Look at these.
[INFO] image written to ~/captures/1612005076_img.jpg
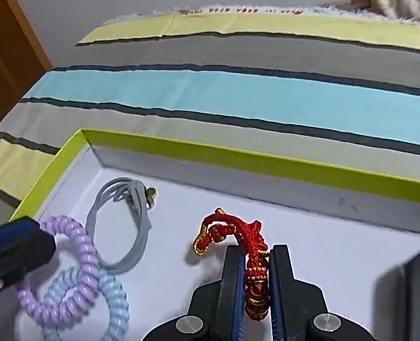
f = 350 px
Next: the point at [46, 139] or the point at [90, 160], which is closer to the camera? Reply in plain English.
It's the point at [90, 160].
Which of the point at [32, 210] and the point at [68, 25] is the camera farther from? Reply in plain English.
The point at [68, 25] is further away.
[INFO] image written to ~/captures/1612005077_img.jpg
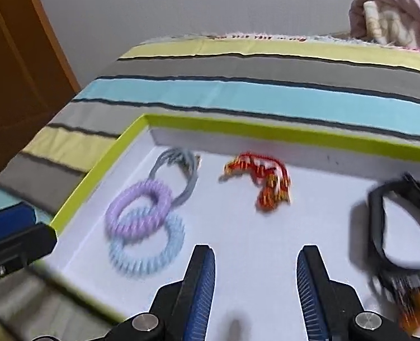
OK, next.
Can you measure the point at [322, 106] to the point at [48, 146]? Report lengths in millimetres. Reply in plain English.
approx 294 mm
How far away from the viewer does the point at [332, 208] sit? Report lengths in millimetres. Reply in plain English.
Roughly 211 mm from the viewpoint.
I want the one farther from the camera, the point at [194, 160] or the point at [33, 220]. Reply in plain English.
Farther: the point at [194, 160]
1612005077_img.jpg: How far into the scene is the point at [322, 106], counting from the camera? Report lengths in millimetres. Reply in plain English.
I'd estimate 290 mm.
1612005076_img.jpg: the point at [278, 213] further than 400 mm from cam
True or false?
false
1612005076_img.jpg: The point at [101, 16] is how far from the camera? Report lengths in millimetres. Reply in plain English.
It's 1163 mm away.
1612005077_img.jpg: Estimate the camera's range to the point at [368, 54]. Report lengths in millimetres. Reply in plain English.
Roughly 328 mm from the viewpoint.
